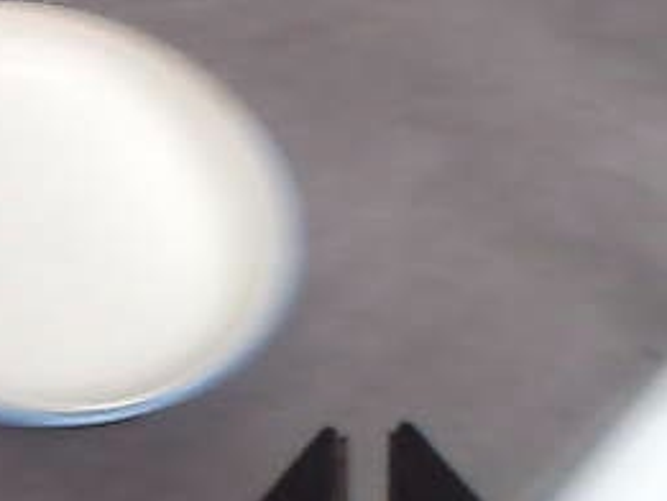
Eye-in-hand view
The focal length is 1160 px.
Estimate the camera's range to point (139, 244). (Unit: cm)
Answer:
51.1
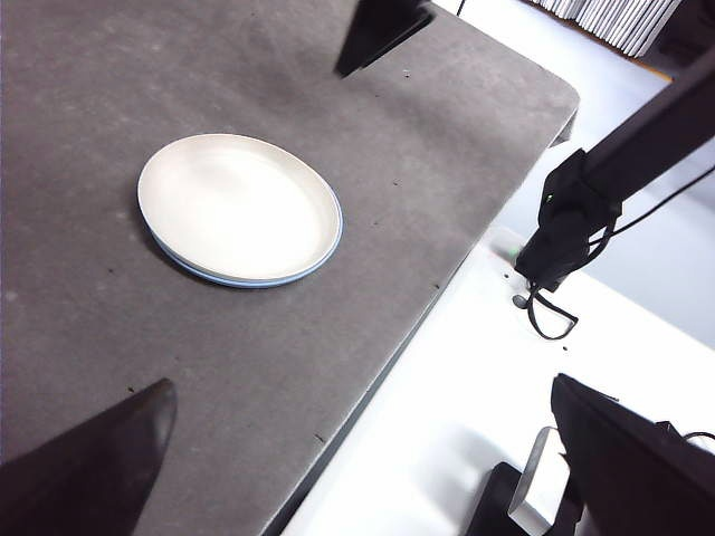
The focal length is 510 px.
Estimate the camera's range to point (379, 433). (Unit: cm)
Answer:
45.0
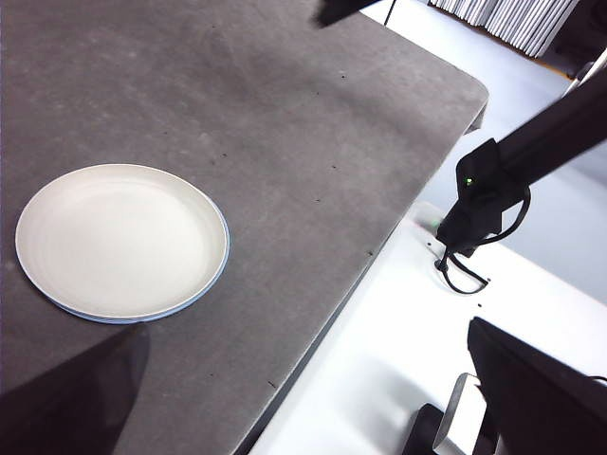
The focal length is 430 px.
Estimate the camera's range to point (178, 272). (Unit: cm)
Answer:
47.9
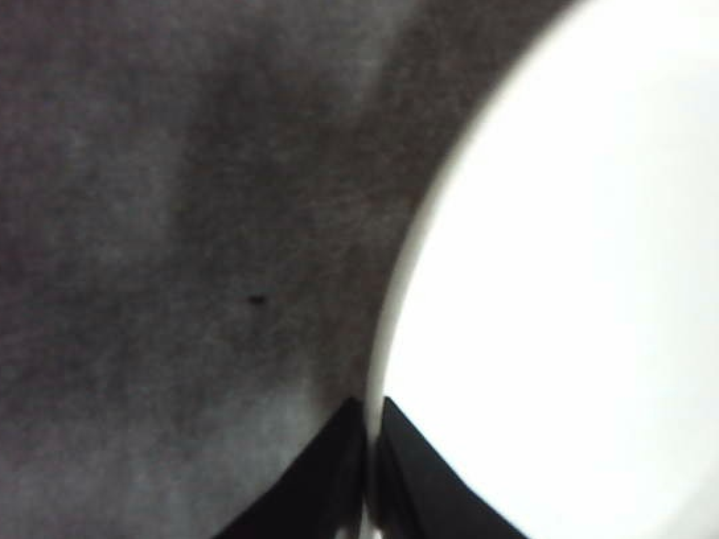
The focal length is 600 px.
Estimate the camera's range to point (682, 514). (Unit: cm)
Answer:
16.7
